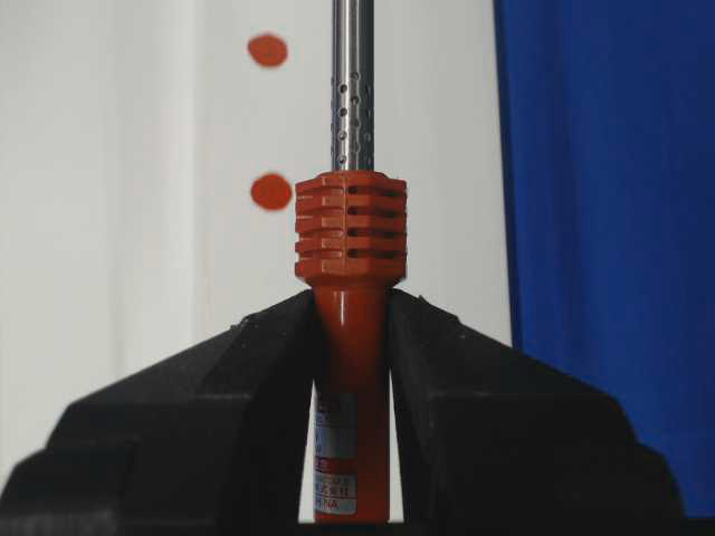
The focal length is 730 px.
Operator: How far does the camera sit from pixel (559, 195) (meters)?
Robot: 0.35m
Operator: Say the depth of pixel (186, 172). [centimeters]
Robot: 33cm
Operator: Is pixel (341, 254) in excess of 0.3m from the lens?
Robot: no
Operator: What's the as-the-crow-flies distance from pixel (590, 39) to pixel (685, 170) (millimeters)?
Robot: 80mm
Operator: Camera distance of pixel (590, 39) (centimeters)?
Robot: 36cm
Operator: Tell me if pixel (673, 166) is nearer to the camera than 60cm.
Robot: yes
